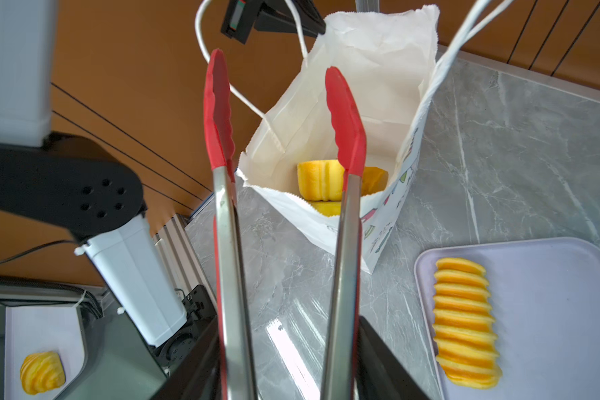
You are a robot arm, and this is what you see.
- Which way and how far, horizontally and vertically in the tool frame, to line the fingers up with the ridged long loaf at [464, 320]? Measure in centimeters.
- right by 22.1 centimeters / down by 17.1 centimeters
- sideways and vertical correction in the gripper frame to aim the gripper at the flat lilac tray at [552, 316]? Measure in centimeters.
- right by 33.2 centimeters / down by 16.7 centimeters
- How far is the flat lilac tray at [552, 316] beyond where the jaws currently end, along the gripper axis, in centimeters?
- 13.7 centimeters
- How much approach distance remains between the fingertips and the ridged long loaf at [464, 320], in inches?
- 5.3 inches
